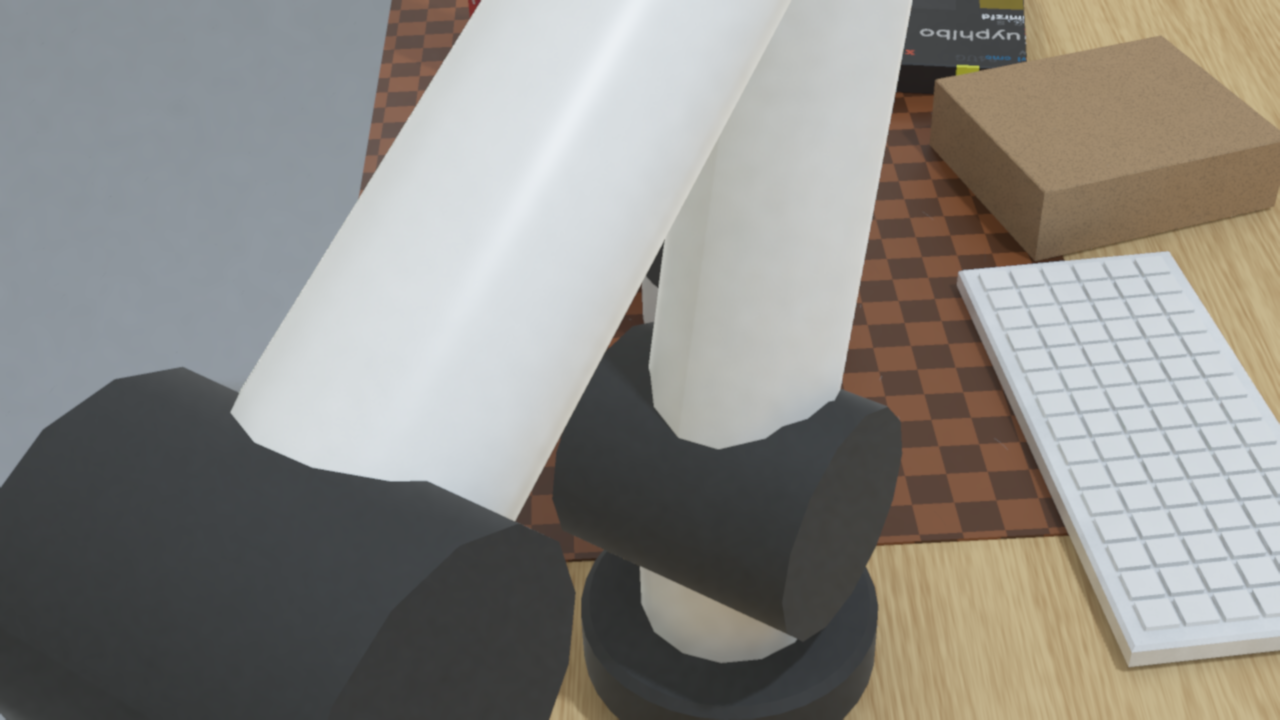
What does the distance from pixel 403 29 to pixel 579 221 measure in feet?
2.92

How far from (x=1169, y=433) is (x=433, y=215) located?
1.813ft

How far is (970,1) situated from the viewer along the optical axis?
123.3 centimetres

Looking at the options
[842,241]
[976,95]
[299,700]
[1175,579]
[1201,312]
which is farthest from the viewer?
[976,95]

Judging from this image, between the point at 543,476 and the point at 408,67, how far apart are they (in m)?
0.47

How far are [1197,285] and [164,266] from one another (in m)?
1.64

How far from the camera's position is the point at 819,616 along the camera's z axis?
2.282ft

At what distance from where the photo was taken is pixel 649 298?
3.119ft

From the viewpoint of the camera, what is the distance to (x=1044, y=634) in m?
0.78

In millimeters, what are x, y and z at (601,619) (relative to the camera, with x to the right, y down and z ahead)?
(-17, 118, 747)

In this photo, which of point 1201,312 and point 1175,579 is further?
point 1201,312

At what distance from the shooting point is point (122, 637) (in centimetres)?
37.5

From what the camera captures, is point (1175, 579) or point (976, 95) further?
point (976, 95)

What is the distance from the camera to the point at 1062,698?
750 millimetres

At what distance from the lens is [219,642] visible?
1.189 feet

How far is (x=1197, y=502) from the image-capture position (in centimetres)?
82.0

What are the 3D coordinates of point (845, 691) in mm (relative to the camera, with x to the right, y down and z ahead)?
(91, 146, 726)
